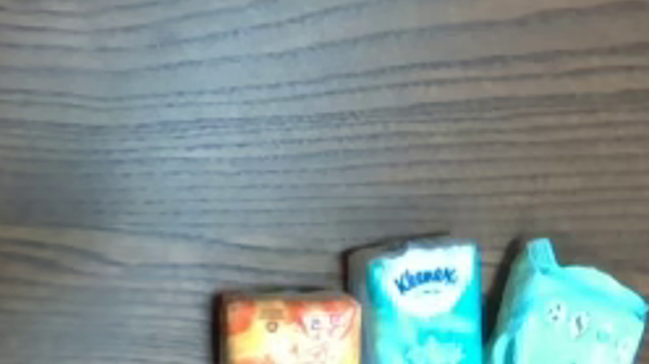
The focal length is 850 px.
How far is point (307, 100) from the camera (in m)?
0.348
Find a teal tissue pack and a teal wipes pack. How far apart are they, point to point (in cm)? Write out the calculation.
Teal tissue pack: pixel (412, 278), depth ≈ 34.0 cm
Teal wipes pack: pixel (569, 323), depth ≈ 36.8 cm
Offset across the image ≈ 7.7 cm
Depth offset = 36.8 − 34.0 = 2.8 cm
Total distance = √(offset across the image² + depth offset²) = √(7.7² + 2.8²) = 8.2 cm
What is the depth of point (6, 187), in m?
0.322
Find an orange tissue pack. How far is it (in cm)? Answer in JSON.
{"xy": [289, 344], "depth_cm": 32.8}
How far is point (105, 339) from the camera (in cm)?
34.1
